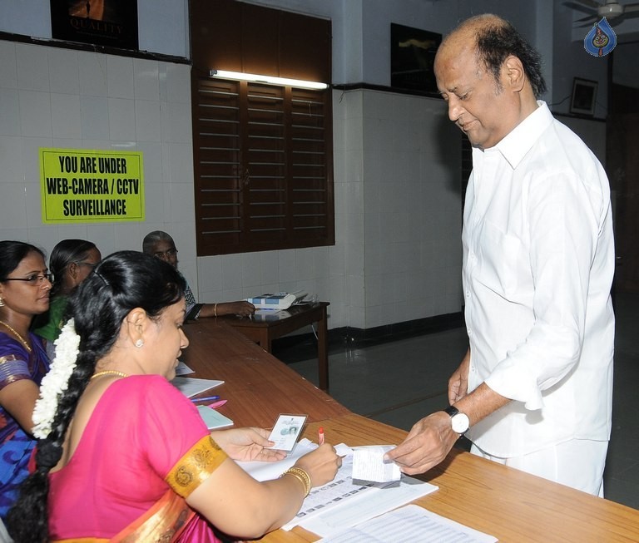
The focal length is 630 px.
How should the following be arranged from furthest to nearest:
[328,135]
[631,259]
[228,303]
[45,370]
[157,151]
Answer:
[631,259] > [328,135] > [157,151] > [228,303] > [45,370]

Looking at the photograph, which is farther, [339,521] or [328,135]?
[328,135]

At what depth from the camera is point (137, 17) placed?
192 inches

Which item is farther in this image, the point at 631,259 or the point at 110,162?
the point at 631,259

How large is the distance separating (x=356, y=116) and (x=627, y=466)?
4105 mm

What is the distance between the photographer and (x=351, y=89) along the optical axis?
6.38 m

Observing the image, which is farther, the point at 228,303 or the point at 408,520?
the point at 228,303

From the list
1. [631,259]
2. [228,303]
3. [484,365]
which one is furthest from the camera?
[631,259]

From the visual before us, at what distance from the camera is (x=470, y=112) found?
5.17ft

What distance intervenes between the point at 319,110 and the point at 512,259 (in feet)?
16.5

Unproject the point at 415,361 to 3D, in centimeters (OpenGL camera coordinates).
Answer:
(88, -83, -581)

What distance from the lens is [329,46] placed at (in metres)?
6.25

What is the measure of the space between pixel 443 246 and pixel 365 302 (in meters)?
1.37

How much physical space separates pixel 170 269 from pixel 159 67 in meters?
4.06

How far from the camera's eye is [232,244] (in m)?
5.67

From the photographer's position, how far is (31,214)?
176 inches

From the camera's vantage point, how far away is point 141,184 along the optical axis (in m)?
5.02

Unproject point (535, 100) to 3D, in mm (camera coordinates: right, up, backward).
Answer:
(541, 430, -1581)

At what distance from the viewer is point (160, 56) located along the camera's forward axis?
16.5 feet

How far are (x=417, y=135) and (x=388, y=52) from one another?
36.8 inches

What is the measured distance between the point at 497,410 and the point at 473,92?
2.54 ft

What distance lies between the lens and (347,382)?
5133mm

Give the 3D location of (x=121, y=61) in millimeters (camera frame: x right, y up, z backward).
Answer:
(-1525, 1611, -4848)
